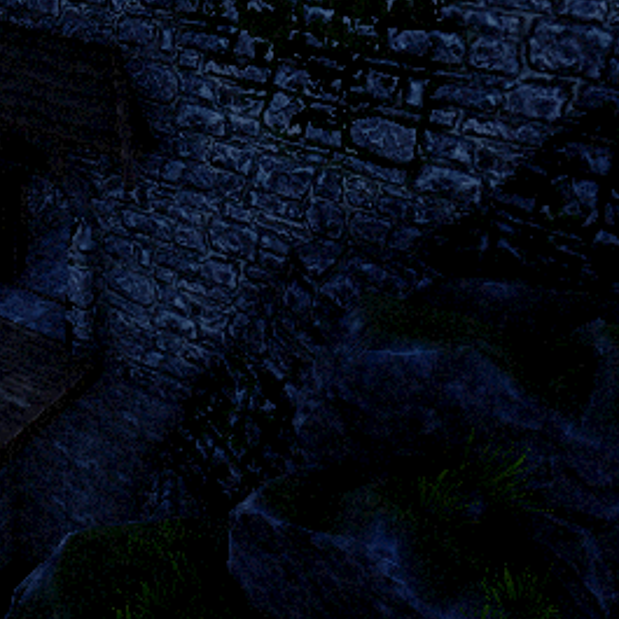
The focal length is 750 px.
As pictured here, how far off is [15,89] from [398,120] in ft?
18.9

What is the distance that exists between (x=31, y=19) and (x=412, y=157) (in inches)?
241

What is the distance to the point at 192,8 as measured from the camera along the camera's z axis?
32.2 ft

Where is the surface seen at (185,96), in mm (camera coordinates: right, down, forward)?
(-1789, -3076, 10439)

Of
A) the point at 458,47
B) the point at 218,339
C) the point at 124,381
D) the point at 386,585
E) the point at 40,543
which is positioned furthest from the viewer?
the point at 40,543

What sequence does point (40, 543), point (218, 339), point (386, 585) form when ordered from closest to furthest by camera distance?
point (386, 585)
point (218, 339)
point (40, 543)

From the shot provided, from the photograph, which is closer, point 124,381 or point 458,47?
point 458,47

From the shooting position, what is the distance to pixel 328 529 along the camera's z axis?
847 centimetres

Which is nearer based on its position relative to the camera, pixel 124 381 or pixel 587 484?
pixel 587 484

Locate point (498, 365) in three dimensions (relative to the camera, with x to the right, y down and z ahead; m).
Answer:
(1.82, 0.53, 8.19)

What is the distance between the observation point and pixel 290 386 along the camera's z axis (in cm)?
1100

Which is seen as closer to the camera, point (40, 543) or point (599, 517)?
point (599, 517)

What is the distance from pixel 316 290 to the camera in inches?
421

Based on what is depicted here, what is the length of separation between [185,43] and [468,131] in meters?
3.94

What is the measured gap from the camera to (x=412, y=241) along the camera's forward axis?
1035 cm

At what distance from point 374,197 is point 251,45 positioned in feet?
8.58

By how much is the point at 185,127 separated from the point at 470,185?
3991 mm

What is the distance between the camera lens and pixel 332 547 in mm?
8312

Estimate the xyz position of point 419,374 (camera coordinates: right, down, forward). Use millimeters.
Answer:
(1082, 657, 8398)

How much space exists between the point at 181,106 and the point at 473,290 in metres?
4.70

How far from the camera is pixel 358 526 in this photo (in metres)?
8.12

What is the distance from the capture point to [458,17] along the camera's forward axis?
29.3 ft

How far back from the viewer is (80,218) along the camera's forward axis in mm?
11893
